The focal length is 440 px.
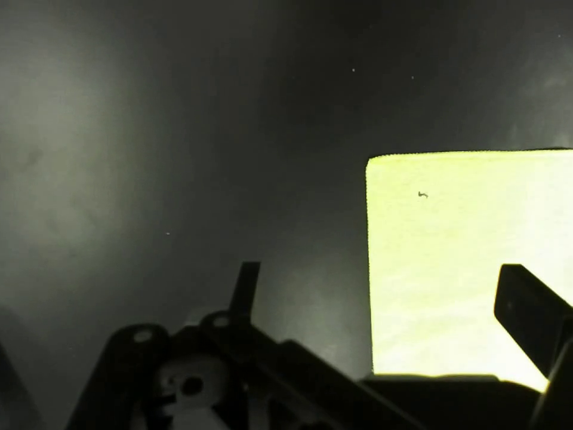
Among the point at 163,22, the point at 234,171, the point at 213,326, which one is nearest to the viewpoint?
the point at 213,326

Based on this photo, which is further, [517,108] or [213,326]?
[517,108]

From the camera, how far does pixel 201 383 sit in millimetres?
113

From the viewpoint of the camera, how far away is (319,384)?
84 mm

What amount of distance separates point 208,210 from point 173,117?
0.084m

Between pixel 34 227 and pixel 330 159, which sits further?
pixel 34 227

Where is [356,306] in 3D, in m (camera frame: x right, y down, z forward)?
(0.067, 0.088, 0.418)

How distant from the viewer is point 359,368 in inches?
17.49

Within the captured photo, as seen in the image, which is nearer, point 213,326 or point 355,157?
point 213,326

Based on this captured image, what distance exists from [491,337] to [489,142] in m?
0.193

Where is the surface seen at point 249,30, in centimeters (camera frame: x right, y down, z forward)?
(-2.8, -14.0, 33.4)

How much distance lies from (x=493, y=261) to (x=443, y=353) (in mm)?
108

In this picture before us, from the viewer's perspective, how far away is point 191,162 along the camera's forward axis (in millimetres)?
375

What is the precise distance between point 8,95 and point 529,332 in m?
0.402

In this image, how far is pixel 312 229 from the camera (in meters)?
0.391

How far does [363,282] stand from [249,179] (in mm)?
144

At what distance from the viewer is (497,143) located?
1.157 feet

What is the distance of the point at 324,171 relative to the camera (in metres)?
0.370

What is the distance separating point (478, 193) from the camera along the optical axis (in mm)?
367

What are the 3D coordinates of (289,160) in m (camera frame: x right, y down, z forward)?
(0.002, -0.045, 0.369)

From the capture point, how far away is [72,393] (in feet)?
1.578

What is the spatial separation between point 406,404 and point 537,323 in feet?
0.234

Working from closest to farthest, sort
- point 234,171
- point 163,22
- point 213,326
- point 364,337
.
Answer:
point 213,326 → point 163,22 → point 234,171 → point 364,337
